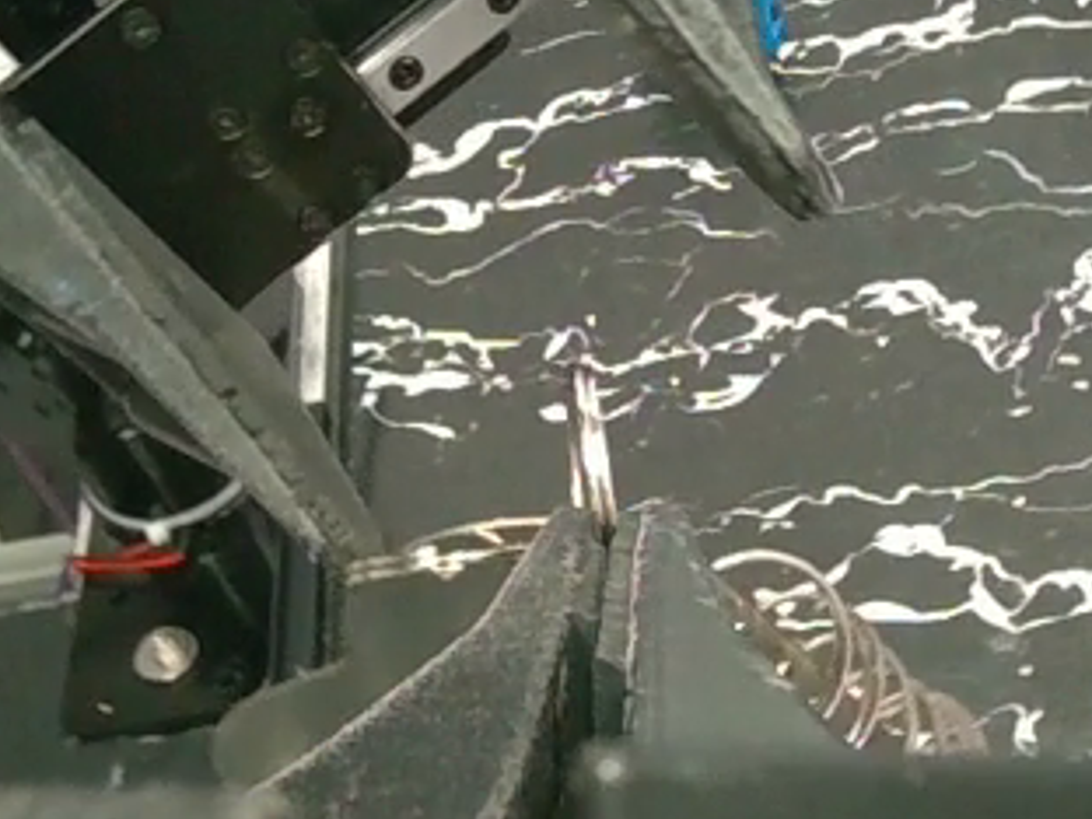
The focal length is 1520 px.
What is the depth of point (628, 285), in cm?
57.8
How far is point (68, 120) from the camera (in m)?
0.209
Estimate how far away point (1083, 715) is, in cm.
44.0
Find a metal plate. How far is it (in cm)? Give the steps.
Pixel: (201, 96)
Edge pixels: (112, 2), (317, 241)
Size in pixels = √((317 − 112)² + (241 − 2)²) = 315 px
Physical size ≈ 4.7 cm
Distance from the camera = focal length × physical size / size in pixels = 1520 × 4.7 / 315 = 22.7 cm
